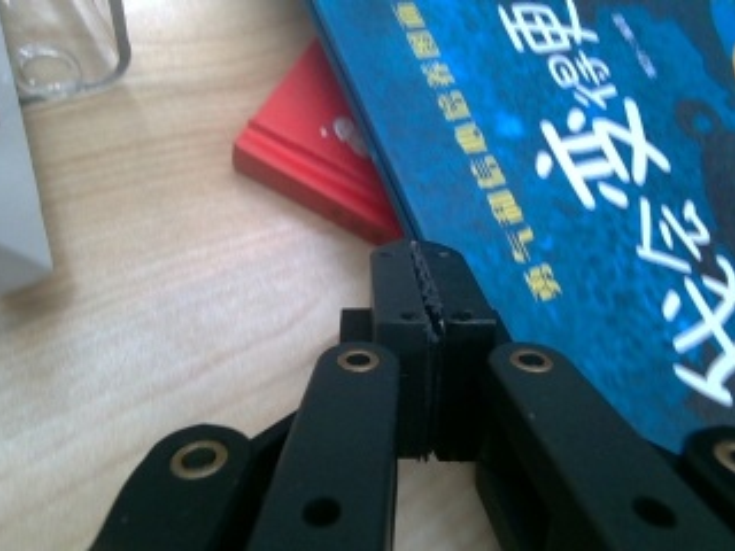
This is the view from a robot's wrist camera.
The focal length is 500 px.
Input: What's the as-the-crow-flies distance from the point at column 138, row 200 to the point at column 630, row 53?
(A) 14.3 cm
(B) 25.5 cm
Output: A
Input: whats closer to the camera the point at column 331, row 177 or the point at column 1, row 529
(A) the point at column 331, row 177
(B) the point at column 1, row 529
Output: B
Input: Distance of the red book at column 320, row 148 from the lens?
(A) 12.6 cm
(B) 21.6 cm
Output: A
Input: What's the z-distance of the point at column 5, row 526 from the camera?
(A) 3.0 cm
(B) 5.3 cm
(C) 16.0 cm
(D) 9.2 cm
Output: D
